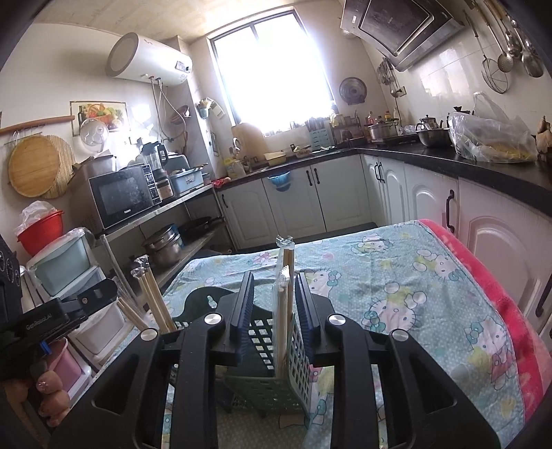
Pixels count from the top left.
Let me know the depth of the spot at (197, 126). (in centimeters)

185.7 centimeters

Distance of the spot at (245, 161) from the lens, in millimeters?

2106 millimeters

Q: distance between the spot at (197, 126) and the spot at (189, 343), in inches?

86.9 inches

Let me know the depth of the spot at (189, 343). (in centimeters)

6.2 centimeters

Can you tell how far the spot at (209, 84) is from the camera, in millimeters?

1947 millimeters

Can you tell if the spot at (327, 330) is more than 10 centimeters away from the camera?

no

